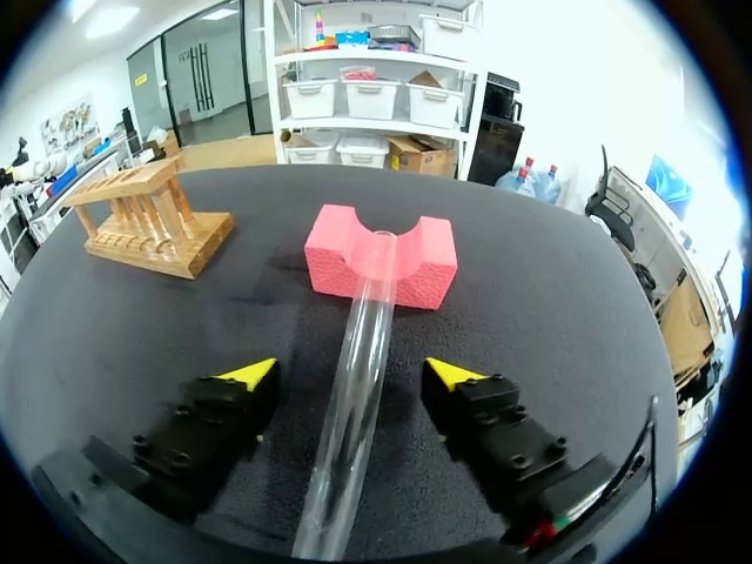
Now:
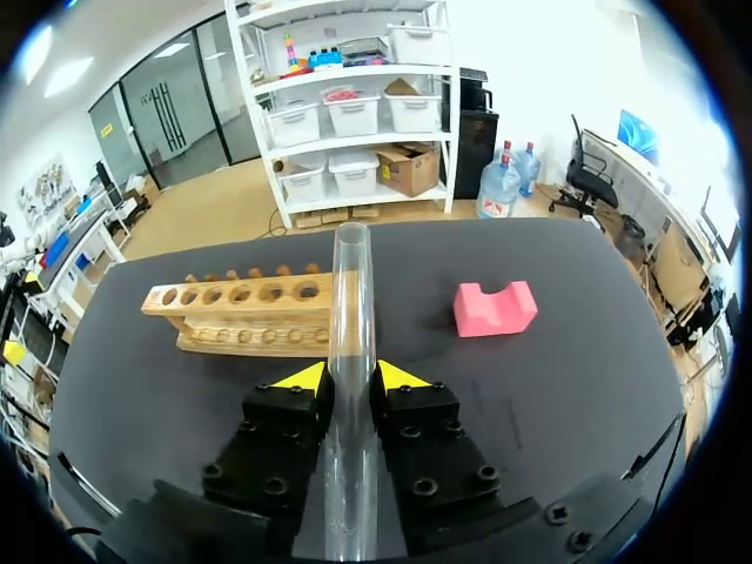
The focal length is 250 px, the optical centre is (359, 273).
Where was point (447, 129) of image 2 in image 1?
[465, 129]
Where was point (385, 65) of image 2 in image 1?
[411, 52]
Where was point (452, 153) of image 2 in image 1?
[467, 155]
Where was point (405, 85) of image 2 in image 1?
[432, 79]
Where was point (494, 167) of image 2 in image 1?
[509, 179]
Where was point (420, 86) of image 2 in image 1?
[448, 84]
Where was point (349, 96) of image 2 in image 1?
[367, 78]
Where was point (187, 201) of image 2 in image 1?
[202, 161]
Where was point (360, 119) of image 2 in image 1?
[375, 102]
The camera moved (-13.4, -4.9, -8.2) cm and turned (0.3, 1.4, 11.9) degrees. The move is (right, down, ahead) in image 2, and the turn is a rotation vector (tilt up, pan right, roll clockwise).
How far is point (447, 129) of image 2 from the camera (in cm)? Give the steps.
In image 1: (465, 129)
Lens distortion: too large to triangulate
Estimated depth ≈ 126.0 cm
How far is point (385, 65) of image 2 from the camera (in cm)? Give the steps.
In image 1: (411, 52)
Lens distortion: too large to triangulate
Estimated depth ≈ 93.8 cm
